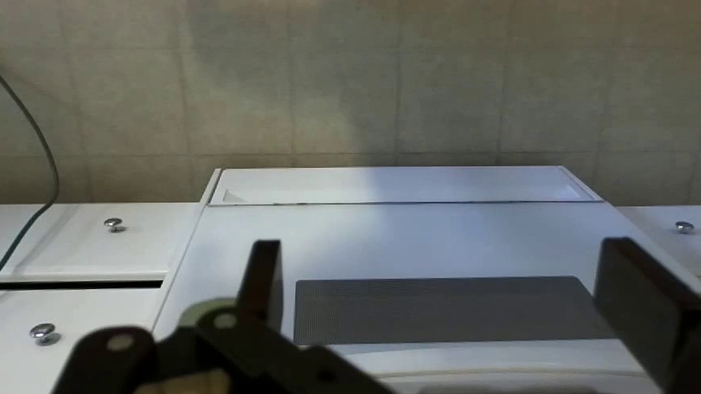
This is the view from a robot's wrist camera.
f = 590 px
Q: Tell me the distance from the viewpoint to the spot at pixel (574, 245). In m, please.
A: about 0.951m
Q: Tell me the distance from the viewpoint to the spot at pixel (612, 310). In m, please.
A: about 0.156m
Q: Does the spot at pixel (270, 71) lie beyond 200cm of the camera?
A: no
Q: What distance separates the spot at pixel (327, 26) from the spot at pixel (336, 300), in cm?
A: about 66.3cm
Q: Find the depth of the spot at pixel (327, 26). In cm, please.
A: about 122.3cm
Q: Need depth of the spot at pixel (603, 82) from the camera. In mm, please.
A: about 1286mm
